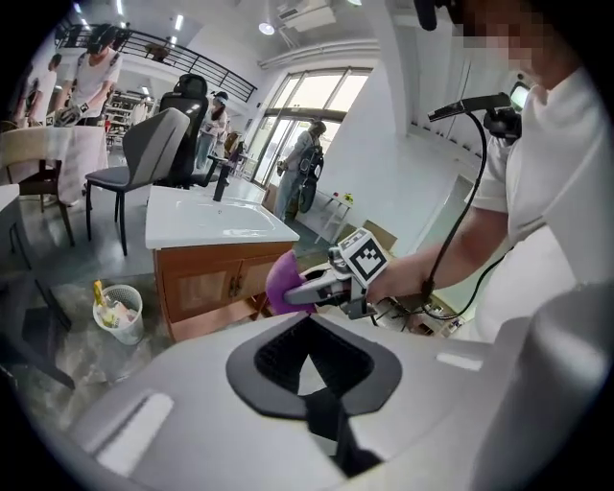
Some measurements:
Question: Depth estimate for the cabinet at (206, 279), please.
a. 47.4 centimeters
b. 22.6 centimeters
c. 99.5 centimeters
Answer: a

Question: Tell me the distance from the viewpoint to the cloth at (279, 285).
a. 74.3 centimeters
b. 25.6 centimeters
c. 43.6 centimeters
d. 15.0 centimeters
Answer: b

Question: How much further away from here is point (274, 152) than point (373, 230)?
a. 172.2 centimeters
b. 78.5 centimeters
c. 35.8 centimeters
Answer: a

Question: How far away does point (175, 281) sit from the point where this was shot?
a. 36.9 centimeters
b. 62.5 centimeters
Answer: a

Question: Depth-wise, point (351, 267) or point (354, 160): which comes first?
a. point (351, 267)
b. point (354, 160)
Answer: a

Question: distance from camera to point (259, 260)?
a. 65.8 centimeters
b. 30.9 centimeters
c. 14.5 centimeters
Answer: a

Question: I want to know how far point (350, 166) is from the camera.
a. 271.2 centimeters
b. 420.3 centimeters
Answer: a

